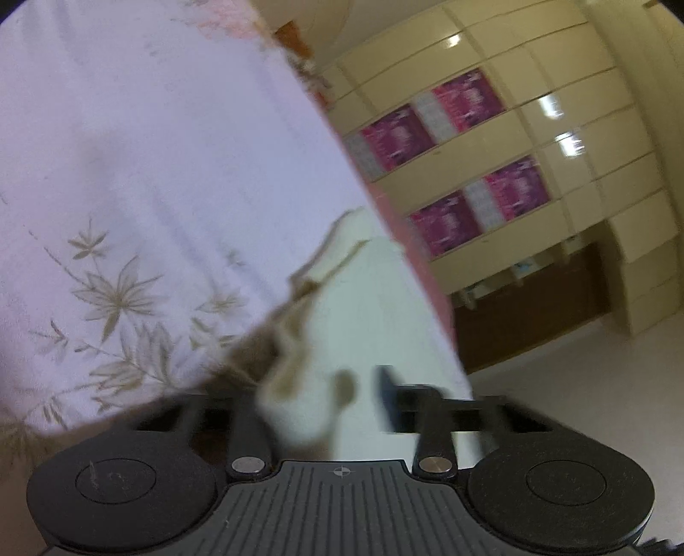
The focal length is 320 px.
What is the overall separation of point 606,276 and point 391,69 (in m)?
2.659

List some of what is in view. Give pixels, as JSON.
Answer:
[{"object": "floral sheet", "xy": [128, 170]}, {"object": "cloth", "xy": [376, 324]}]

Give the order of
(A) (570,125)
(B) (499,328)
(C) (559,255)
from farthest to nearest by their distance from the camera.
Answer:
(B) (499,328) > (C) (559,255) > (A) (570,125)

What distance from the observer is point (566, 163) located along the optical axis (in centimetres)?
173.0

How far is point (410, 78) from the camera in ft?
5.829

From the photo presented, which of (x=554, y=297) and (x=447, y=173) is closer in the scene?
(x=447, y=173)

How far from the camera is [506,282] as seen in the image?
8.690ft

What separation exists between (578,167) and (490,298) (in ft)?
4.828

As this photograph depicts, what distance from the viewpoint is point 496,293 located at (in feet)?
8.958

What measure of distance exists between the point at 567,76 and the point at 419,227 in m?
1.717

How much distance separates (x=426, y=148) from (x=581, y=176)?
1.226 m

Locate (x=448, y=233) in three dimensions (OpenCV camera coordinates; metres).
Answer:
(0.823, -0.496, 2.270)

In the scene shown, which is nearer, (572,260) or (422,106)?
(422,106)

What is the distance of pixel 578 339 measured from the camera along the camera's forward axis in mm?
2589

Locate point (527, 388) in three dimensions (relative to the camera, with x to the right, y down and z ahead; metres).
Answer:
(1.826, 0.857, 2.613)

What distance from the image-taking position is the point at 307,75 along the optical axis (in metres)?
1.324

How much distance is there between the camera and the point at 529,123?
1695 mm

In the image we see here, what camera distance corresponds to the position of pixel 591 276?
2.367 metres
